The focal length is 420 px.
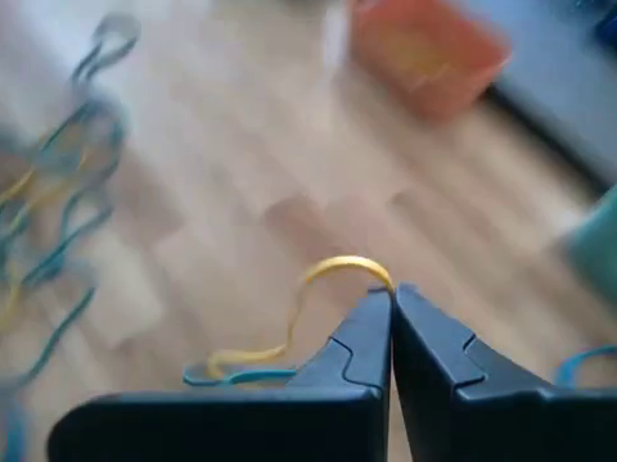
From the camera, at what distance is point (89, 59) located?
1.188ft

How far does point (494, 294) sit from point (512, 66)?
206.9cm

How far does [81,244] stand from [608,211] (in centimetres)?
36.3

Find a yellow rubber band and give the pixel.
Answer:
(347, 261)

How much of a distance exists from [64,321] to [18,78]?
0.207 meters

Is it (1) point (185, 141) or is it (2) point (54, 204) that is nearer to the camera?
(2) point (54, 204)

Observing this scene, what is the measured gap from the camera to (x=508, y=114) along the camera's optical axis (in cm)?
40.6

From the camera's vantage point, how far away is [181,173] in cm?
31.6

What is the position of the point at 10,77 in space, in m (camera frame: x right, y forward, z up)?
(-0.224, 0.340, 0.116)

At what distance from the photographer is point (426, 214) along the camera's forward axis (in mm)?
328

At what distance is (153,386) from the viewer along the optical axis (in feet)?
0.786

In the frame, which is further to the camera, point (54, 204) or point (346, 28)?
point (346, 28)

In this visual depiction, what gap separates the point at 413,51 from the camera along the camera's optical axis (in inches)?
16.96

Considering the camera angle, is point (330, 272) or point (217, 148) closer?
point (330, 272)

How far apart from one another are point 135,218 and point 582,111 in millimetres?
2209

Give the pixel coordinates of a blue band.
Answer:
[234,376]

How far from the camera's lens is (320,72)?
0.400 metres

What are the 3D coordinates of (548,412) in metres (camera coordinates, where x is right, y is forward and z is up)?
(0.021, 0.034, -0.016)

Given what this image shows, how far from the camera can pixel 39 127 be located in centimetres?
32.0
